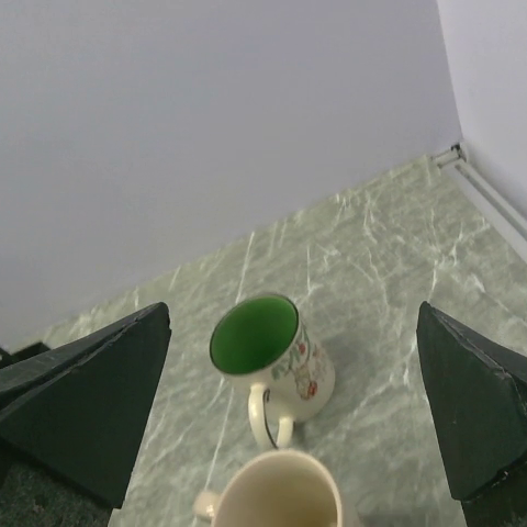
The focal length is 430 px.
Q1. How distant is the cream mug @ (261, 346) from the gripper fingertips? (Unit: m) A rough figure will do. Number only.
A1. 0.36

